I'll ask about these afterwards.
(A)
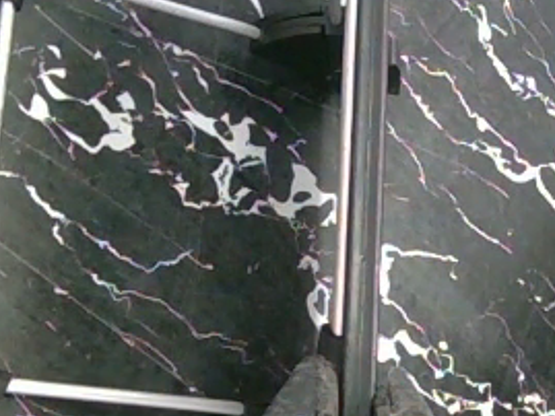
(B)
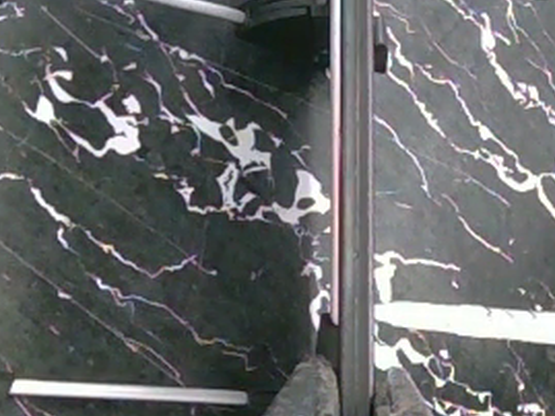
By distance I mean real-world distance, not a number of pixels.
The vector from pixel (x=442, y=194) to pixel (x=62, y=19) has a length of 0.188 m.
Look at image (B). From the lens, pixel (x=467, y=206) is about 0.430 m away.
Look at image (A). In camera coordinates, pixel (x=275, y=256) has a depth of 0.365 m.
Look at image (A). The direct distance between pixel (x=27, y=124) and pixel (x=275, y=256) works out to 0.107 m.
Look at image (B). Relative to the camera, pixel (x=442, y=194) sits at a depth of 0.423 m.
